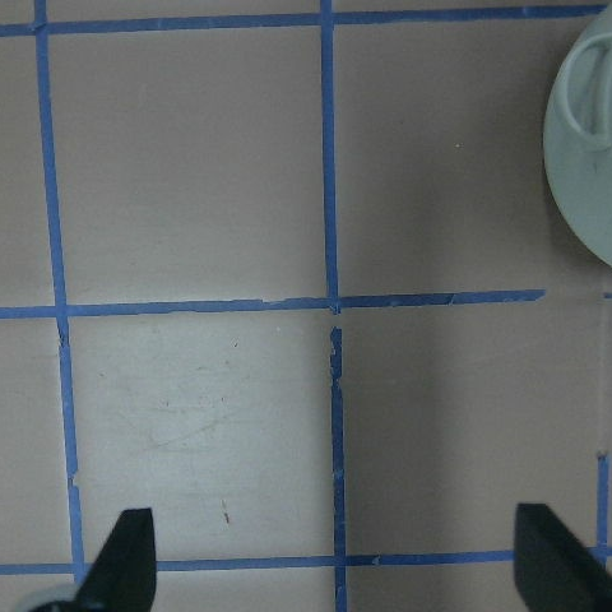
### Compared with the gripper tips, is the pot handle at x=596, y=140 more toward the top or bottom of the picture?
Top.

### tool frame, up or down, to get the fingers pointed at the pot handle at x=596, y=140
Up.

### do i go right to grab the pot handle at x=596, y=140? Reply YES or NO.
YES.

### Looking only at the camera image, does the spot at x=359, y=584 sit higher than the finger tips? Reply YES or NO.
NO.

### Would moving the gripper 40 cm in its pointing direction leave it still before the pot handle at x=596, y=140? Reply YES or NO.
NO.

